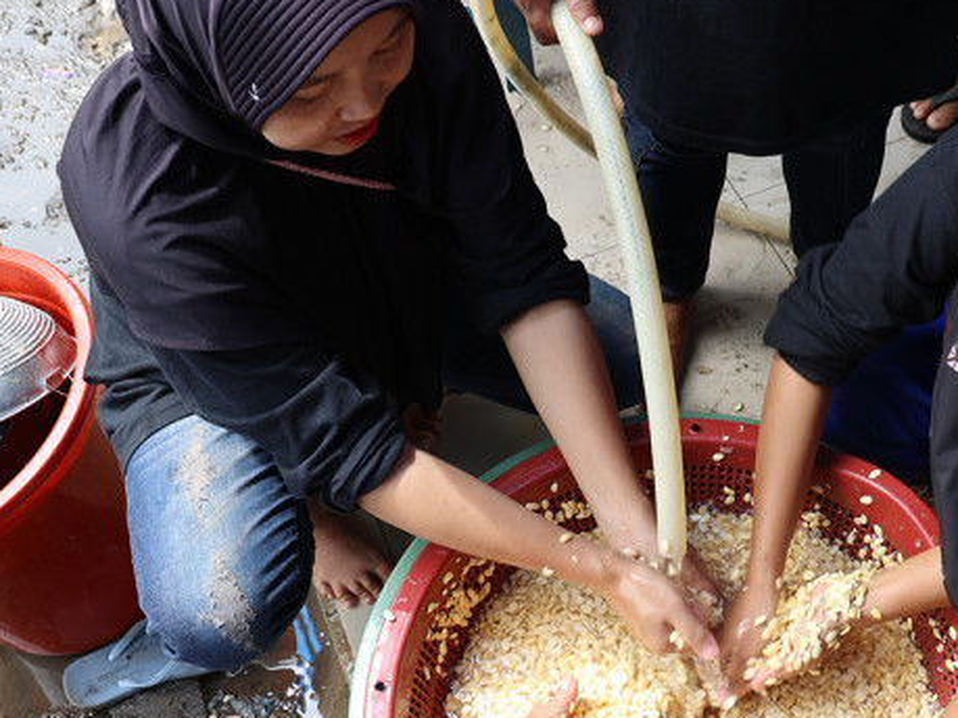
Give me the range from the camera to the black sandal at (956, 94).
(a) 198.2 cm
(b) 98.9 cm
a

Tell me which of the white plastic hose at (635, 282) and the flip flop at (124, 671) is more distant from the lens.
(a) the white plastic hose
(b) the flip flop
b

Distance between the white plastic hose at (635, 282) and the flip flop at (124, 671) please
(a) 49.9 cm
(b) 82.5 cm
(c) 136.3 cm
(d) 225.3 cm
b

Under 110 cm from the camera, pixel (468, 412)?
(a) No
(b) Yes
a

